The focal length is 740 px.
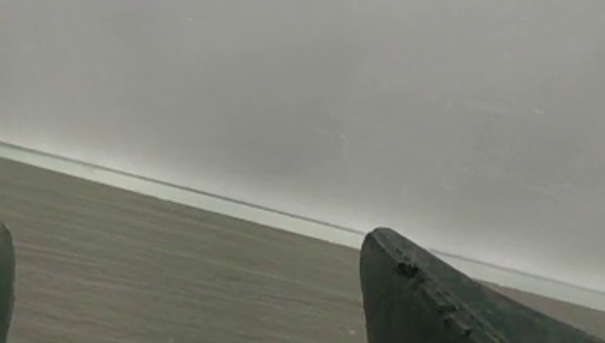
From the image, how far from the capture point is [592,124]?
0.52 m

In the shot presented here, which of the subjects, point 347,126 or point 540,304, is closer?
point 347,126

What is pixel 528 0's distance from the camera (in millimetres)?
433

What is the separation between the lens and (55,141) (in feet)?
1.68

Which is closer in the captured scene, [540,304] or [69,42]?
[69,42]

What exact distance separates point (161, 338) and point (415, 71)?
232 millimetres

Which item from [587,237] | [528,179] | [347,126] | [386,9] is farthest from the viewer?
[587,237]

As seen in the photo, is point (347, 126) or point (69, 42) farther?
point (347, 126)

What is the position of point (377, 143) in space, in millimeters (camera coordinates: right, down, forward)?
(50, -20, 524)

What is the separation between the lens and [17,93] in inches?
18.71

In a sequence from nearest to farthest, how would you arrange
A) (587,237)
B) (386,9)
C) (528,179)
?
(386,9)
(528,179)
(587,237)

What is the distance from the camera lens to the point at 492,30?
45.0 cm

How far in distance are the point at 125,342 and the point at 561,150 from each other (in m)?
0.32

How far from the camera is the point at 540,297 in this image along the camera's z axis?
25.17 inches

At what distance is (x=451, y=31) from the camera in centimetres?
44.8

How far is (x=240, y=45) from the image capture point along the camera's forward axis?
1.479ft

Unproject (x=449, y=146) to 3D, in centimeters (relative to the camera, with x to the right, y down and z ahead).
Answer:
(9.9, -1.7, 52.9)

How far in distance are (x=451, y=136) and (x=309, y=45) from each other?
0.13m

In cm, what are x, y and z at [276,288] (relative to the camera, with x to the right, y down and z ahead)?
(-2.0, 8.3, 52.8)

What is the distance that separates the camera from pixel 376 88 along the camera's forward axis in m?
0.48

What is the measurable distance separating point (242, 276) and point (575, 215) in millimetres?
260

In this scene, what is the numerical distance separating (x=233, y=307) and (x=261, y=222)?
0.258 ft
